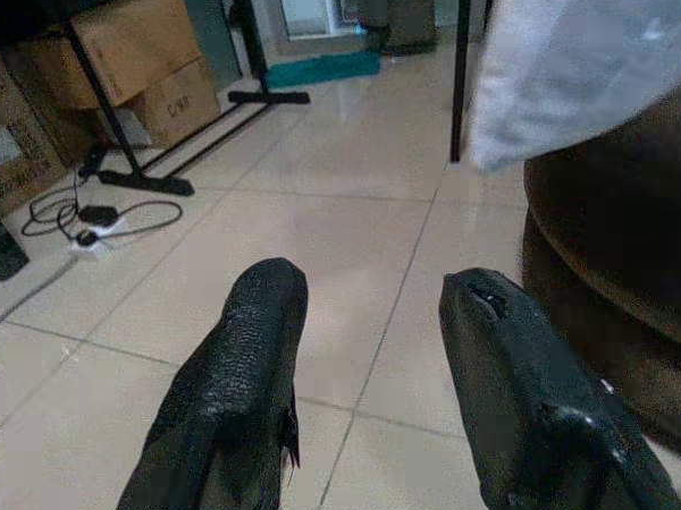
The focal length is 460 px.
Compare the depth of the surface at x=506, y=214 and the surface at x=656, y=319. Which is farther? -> surface at x=506, y=214
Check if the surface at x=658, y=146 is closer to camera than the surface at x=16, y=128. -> Yes
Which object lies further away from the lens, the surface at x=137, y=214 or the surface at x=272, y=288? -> surface at x=137, y=214
